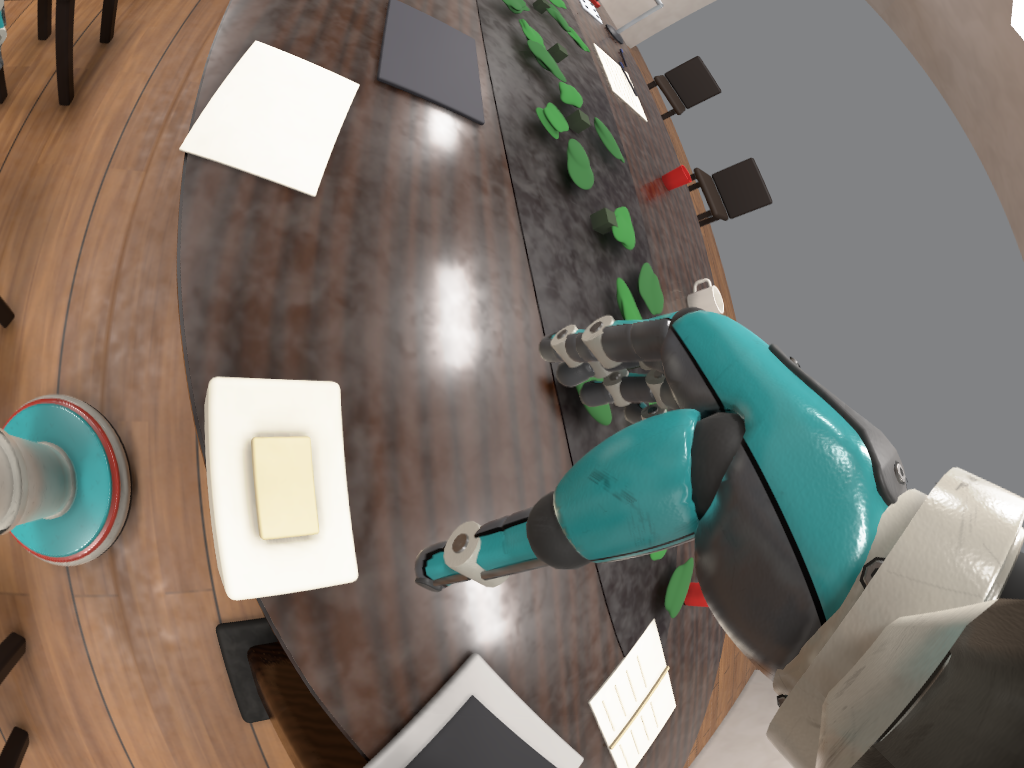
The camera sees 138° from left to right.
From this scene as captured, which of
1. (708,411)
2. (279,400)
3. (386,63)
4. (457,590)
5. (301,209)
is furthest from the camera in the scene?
(386,63)

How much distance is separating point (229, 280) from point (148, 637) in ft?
3.344

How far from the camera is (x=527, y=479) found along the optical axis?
0.634m

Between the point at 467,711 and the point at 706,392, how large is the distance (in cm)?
59.3

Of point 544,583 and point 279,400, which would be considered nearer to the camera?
point 279,400

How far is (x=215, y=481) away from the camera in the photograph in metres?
0.263

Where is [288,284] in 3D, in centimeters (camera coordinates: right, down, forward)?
(-26.0, -11.6, 43.6)

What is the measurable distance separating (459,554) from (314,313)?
449 millimetres

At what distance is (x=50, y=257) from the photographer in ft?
2.026

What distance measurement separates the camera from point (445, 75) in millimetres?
677

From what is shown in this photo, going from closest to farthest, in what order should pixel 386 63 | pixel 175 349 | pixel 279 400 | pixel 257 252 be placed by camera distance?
pixel 279 400 < pixel 257 252 < pixel 386 63 < pixel 175 349

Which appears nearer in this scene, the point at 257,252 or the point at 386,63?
the point at 257,252

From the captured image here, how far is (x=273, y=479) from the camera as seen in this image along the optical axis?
11.22 inches

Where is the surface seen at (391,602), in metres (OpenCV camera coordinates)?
(-0.143, 0.260, 0.444)

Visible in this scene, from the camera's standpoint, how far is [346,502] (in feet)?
1.099

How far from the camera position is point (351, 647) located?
1.295ft

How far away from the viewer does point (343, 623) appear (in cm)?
39.8

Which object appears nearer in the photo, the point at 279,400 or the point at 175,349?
the point at 279,400

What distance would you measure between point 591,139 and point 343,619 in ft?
4.039

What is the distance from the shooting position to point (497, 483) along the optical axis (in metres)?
0.593

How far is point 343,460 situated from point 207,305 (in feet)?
0.769

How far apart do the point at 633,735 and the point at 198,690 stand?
3.637ft

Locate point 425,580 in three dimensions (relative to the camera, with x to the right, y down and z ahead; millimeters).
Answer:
(-20, 44, 87)
